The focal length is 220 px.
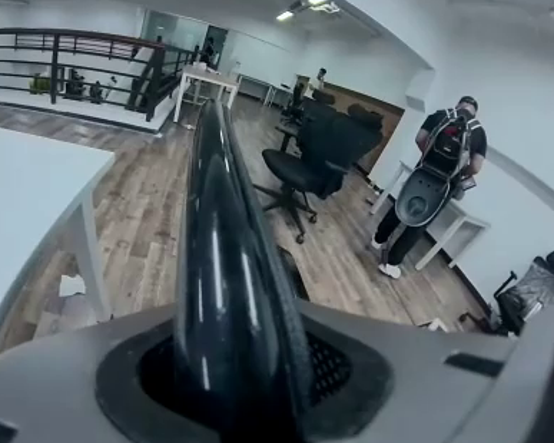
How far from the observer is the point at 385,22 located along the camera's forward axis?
6.318ft

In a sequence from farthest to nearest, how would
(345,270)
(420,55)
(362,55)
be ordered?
(362,55), (420,55), (345,270)

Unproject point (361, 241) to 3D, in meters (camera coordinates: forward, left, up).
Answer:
(2.119, -0.821, -0.203)

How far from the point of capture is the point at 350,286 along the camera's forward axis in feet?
5.121

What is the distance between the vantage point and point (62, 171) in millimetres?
265

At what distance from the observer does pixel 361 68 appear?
400.4 cm

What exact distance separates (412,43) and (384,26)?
53.8 cm

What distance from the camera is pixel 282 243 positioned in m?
1.624

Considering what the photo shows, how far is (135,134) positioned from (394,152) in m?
3.771

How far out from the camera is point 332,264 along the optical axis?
1.667 metres

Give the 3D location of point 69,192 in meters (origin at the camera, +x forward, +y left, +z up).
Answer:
(0.246, 0.324, 0.035)

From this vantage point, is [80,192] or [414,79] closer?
[80,192]

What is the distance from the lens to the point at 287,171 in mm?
1480

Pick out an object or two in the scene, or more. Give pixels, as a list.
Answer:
- person (435, 167)

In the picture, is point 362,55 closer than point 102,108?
No

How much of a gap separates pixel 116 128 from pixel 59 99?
1123 mm

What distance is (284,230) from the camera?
174.5cm

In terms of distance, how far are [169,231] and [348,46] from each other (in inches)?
230.24
